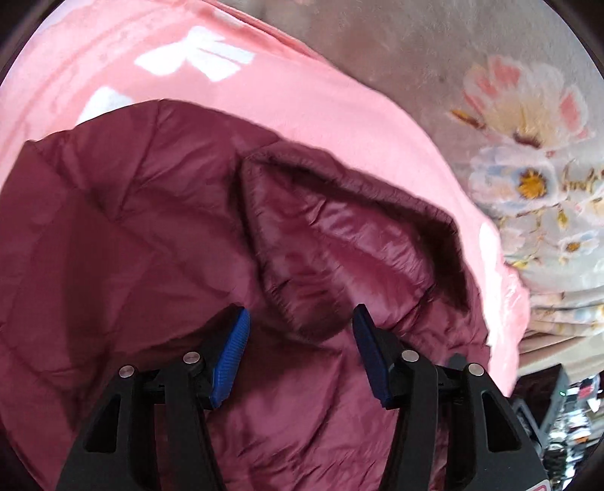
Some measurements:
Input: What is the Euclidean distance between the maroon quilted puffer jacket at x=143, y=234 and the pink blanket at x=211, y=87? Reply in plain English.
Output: Measured point to point, the maroon quilted puffer jacket at x=143, y=234 and the pink blanket at x=211, y=87 are 0.141 m apart.
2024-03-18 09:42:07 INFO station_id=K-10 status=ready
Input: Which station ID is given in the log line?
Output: The station ID is K-10.
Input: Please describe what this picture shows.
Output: Two black gripper jaws with blue pads reach over a maroon puffer jacket spread on pink fabric with white bows, with a floral fabric beside it.
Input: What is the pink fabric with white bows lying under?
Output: A maroon puffer jacket
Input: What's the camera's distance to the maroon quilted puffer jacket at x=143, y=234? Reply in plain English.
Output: The camera is separated from the maroon quilted puffer jacket at x=143, y=234 by 0.099 m.
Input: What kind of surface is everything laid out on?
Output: Soft, patterned fabric
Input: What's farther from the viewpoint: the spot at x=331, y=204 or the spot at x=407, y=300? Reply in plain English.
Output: Of the spot at x=331, y=204 and the spot at x=407, y=300, the one sitting further away is the spot at x=407, y=300.
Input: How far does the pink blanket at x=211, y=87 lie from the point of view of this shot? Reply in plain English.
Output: The pink blanket at x=211, y=87 is at a depth of 0.150 m.
